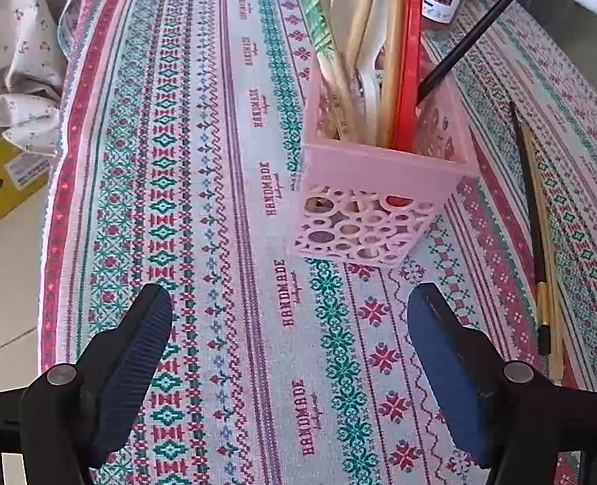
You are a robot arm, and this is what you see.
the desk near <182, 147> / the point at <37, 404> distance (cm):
23.2
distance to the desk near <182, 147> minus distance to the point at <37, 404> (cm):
20.8
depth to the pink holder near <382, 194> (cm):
18.7
